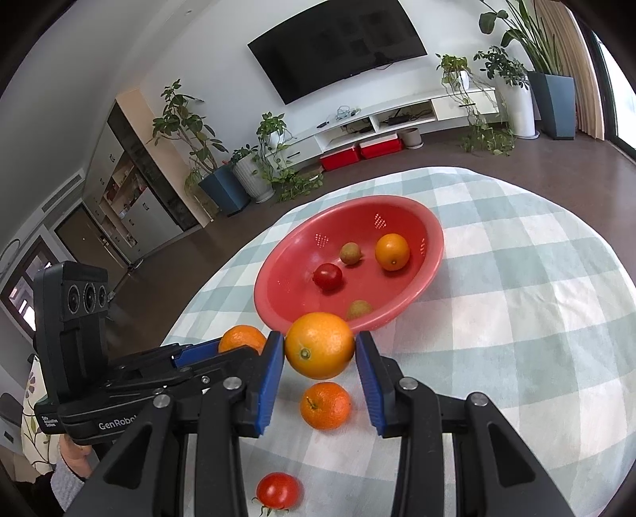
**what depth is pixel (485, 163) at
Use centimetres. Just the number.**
112.6

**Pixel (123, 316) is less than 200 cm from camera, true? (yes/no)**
no

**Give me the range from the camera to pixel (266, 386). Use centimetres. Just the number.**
8.1

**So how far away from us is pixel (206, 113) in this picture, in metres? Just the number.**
1.971

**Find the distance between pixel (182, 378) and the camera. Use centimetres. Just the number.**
11.4

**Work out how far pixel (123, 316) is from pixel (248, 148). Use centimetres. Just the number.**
261.9

